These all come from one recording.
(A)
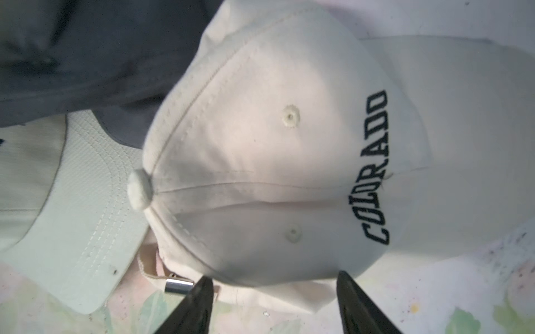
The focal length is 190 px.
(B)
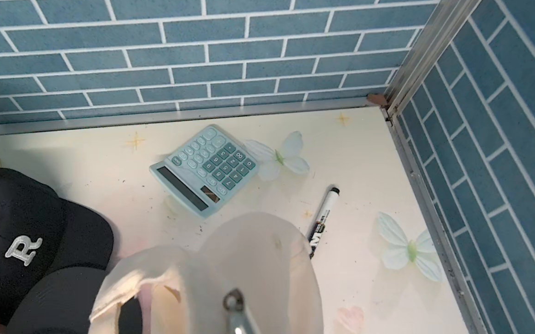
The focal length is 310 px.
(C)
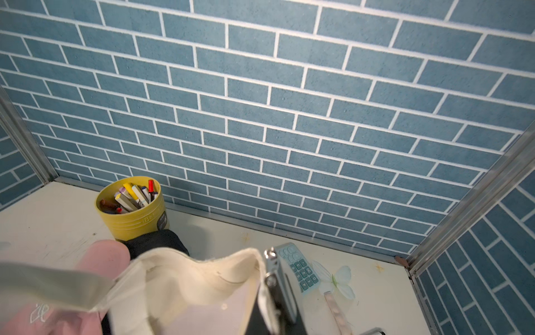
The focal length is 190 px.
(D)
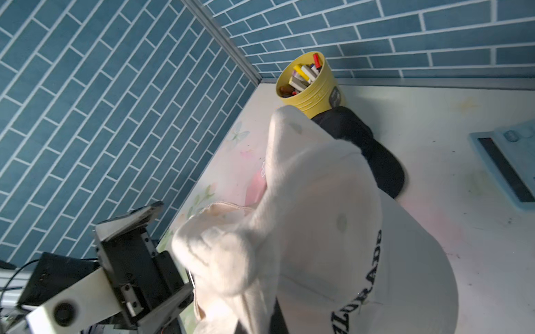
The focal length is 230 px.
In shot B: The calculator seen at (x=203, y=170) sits 49.8 cm from the camera.
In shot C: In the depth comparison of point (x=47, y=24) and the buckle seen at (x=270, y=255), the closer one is the buckle seen at (x=270, y=255).
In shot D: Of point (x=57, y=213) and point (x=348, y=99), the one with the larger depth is point (x=57, y=213).
